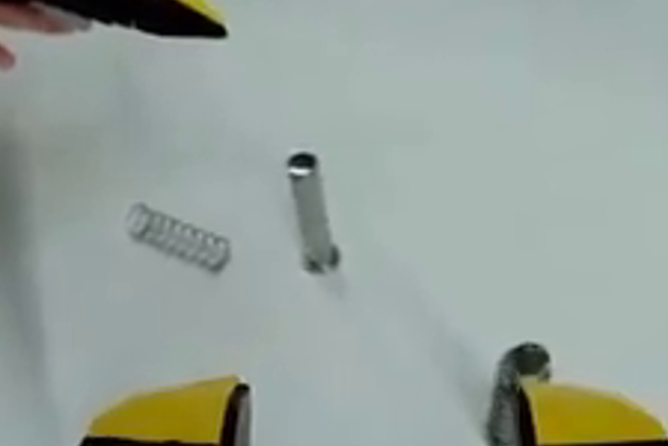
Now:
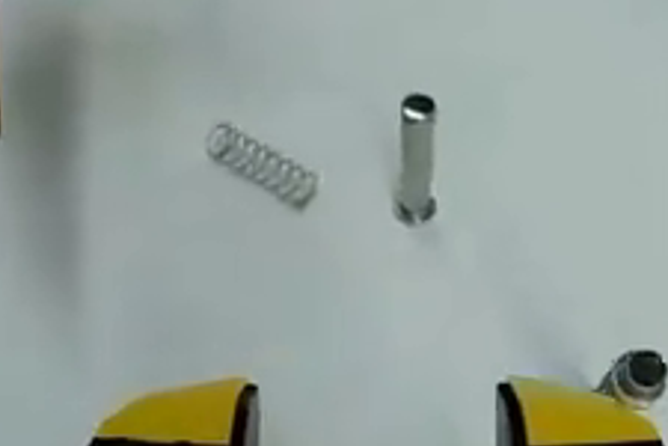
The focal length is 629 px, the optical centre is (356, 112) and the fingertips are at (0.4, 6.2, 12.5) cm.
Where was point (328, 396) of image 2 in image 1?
[260, 437]
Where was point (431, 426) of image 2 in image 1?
out of view
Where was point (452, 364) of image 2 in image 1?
[370, 399]
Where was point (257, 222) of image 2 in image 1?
[179, 289]
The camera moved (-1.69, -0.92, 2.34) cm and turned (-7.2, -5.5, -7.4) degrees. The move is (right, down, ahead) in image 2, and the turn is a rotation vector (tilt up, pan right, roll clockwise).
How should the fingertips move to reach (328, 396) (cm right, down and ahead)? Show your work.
Match in image 1: (260, 437)
Lens distortion: too large to triangulate
Estimated depth ≈ 19.1 cm
Right of the camera ≈ -0.9 cm
Down from the camera ≈ 9.3 cm
From the fingertips = (right, down, depth) - fingertips = (-0.9, 9.3, 19.1) - (0.4, 6.2, 12.5) = (-1.3, 3.1, 6.6) cm
If I closed now, would that point be between the fingertips? no
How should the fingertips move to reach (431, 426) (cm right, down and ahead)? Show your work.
Match in image 1: out of view, so can't triangulate
Estimated depth ≈ 18.1 cm
Right of the camera ≈ 2.4 cm
Down from the camera ≈ 10.0 cm
From the fingertips = (right, down, depth) - fingertips = (2.4, 10.0, 18.1) - (0.4, 6.2, 12.5) = (2.0, 3.8, 5.6) cm
If I closed now, would that point be between the fingertips? no
